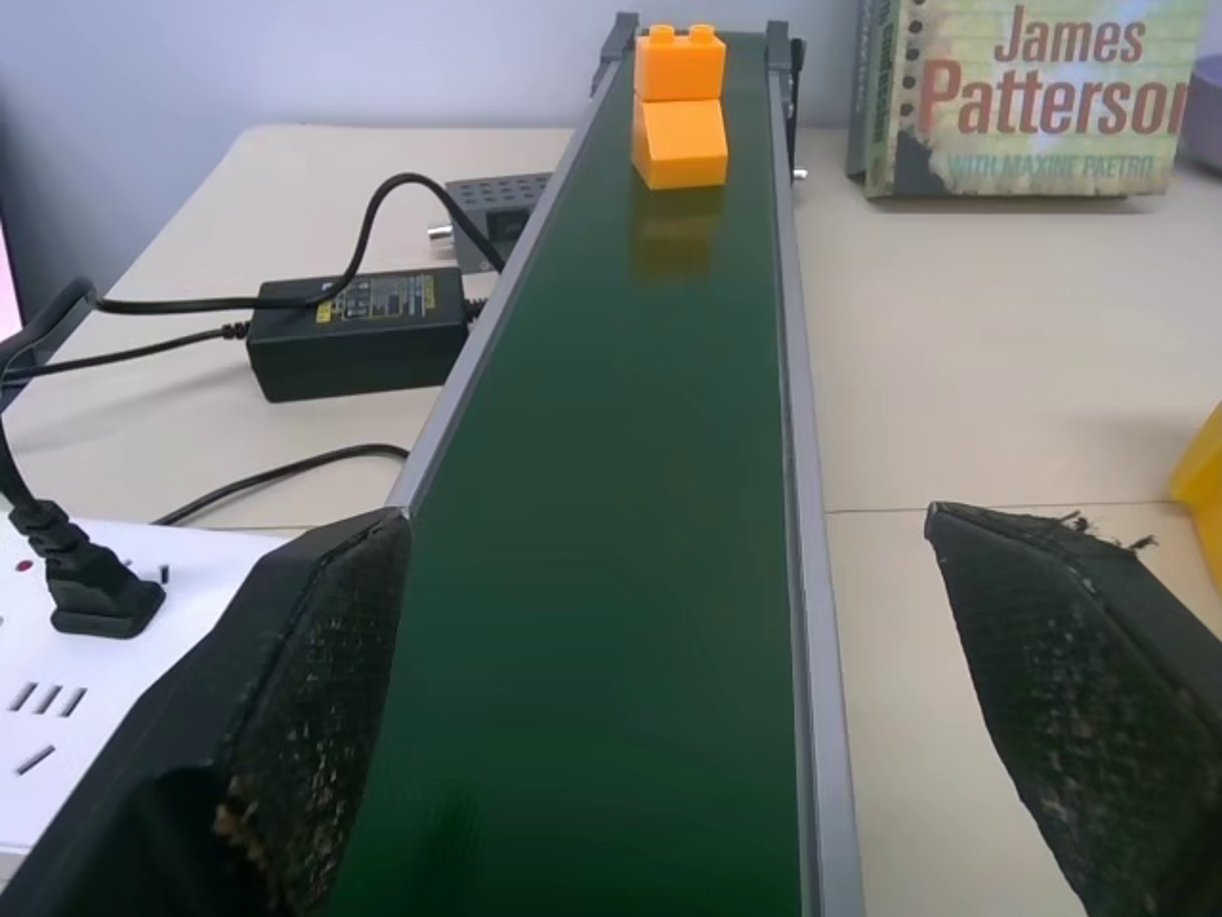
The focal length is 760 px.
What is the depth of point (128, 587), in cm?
20.4
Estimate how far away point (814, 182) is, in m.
0.490
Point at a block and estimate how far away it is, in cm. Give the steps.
Position in the image: (680, 67)
Opposite edges: (634, 63), (724, 63)
Size in pixels = 724 - 634 = 90 px
Physical size: about 3.5 cm
Depth = focal length * physical size / size in pixels = 760 * 3.5 / 90 = 29.6 cm
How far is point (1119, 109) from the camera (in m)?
0.431
